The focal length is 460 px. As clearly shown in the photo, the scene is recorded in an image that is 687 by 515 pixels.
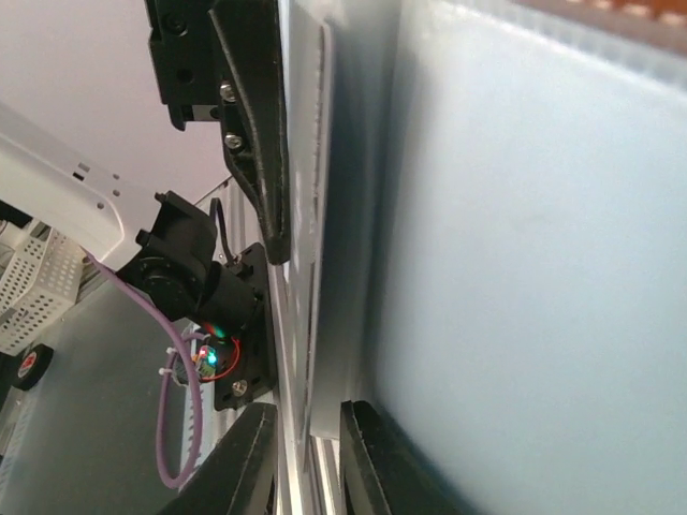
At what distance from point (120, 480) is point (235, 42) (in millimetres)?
467

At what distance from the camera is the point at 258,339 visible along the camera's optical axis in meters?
0.436

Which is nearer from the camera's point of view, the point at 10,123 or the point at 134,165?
the point at 10,123

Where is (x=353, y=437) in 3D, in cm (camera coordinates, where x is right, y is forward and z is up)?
(0.2, 7.8, -3.0)

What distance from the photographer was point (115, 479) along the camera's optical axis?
449 millimetres

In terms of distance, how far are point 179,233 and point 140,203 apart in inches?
1.59

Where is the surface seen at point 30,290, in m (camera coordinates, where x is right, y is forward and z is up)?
(-0.542, 0.751, -0.057)

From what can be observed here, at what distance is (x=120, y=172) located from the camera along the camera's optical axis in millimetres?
677

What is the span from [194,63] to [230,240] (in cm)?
45.5

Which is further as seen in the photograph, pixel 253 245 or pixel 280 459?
pixel 253 245

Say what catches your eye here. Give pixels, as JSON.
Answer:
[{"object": "thin pale card", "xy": [317, 268]}]

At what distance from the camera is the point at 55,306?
2.574 ft

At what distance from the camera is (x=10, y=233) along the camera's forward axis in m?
1.148

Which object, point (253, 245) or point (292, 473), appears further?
point (253, 245)

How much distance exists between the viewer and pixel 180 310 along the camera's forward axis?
1.307 ft

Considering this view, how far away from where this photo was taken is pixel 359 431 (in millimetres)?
78

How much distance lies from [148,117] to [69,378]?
1.303 ft

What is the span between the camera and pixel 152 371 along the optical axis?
1.724 ft
